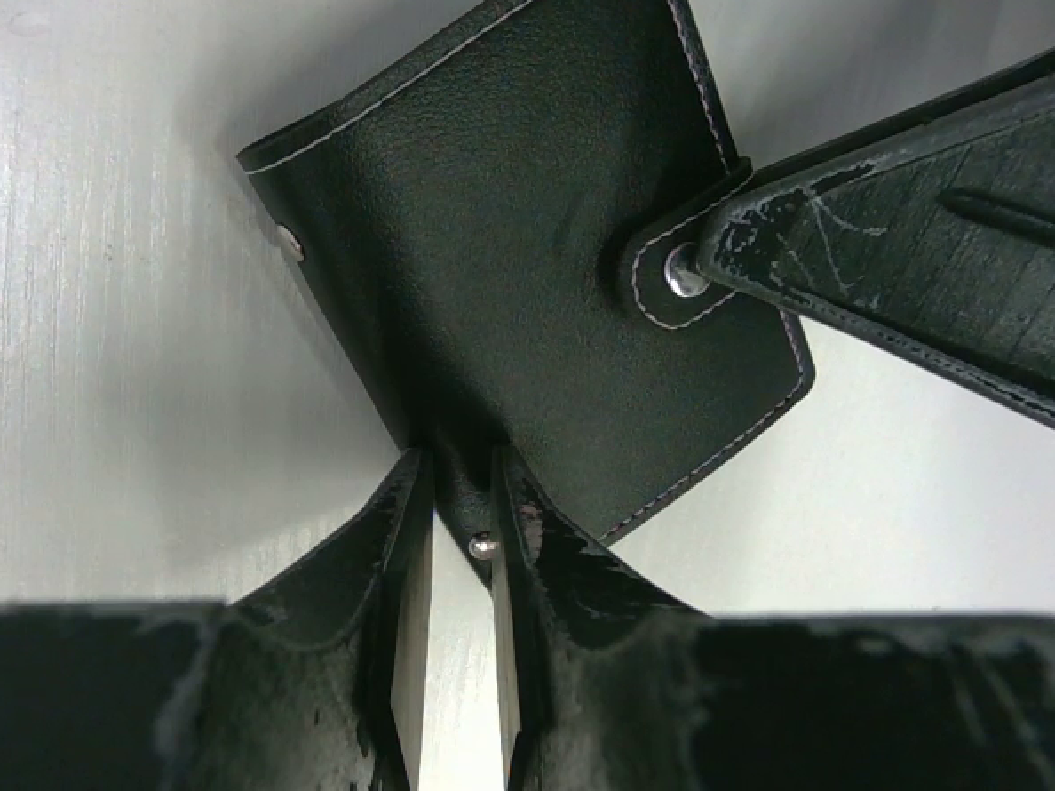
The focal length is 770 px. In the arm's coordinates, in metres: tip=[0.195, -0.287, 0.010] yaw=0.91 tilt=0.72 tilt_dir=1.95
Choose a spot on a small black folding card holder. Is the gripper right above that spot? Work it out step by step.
Small black folding card holder: pixel (476, 191)
Where the gripper would land: (460, 462)
Offset right in the picture ≈ -0.002 m
Offset up in the picture ≈ 0.052 m
Picture right, in the arm's axes = (cos(yaw), sin(yaw)) = (cos(0.91), sin(0.91)) = (0.614, 0.790)
Picture up, in the arm's axes = (-sin(yaw), cos(yaw)) = (-0.790, 0.614)
Move = offset right × picture right + offset up × picture up = -0.002 × (0.614, 0.790) + 0.052 × (-0.790, 0.614) = (-0.042, 0.030) m
Goal = tip + move = (0.195, -0.287) + (-0.042, 0.030) = (0.153, -0.257) m
Distance to move = √((-0.042)² + 0.030²) = 0.052 m
Lined up (within 0.02 m)? 0.052 ≥ 0.02, so no
